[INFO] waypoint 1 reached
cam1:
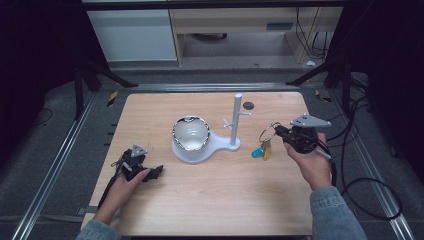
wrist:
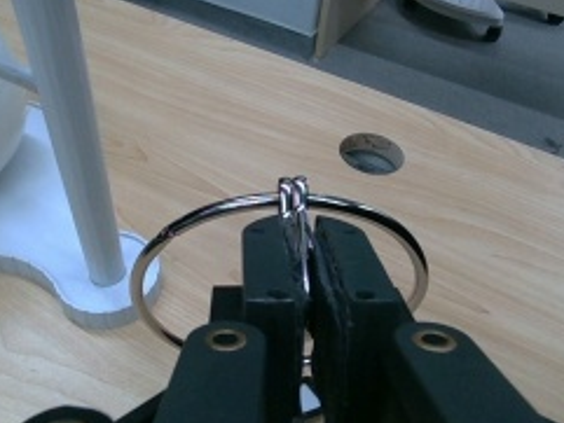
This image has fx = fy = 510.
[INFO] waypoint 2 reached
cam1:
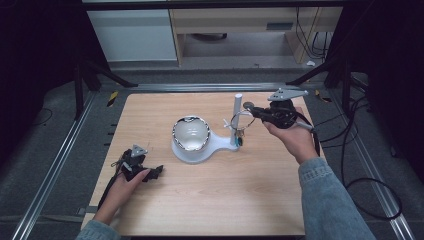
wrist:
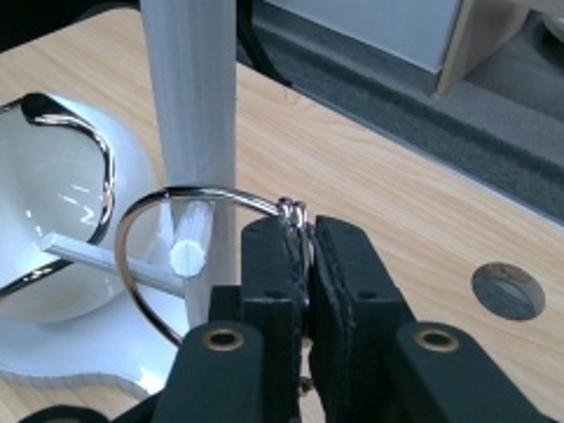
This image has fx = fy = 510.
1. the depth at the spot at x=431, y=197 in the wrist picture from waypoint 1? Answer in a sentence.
From the lens, the spot at x=431, y=197 in the wrist picture from waypoint 1 is about 36.7 centimetres away.
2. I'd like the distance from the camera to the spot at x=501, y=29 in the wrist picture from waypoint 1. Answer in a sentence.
Measured from the camera, the spot at x=501, y=29 in the wrist picture from waypoint 1 is 178.2 centimetres away.
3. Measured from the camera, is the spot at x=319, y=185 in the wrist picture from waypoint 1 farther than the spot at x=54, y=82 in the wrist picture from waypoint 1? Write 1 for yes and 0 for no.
1
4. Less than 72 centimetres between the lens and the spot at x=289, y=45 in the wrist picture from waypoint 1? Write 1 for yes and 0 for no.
0
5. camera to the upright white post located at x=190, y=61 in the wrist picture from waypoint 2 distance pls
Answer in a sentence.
The camera sees the upright white post located at x=190, y=61 in the wrist picture from waypoint 2 at a depth of 10.8 centimetres.
